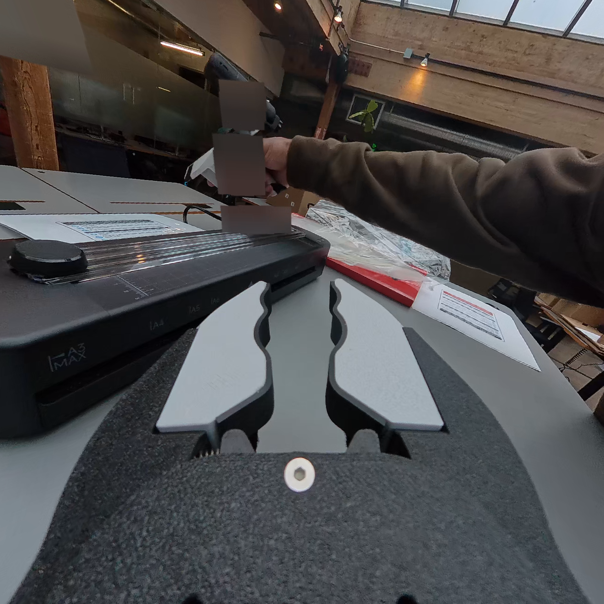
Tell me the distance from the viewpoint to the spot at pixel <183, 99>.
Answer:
About 4033 millimetres
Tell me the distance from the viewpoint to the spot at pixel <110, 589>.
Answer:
About 37 millimetres
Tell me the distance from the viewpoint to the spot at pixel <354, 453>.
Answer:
About 53 millimetres
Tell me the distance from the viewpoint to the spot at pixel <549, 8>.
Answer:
About 3678 millimetres
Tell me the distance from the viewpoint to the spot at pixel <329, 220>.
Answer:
About 631 millimetres
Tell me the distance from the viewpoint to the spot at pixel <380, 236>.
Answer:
About 575 millimetres
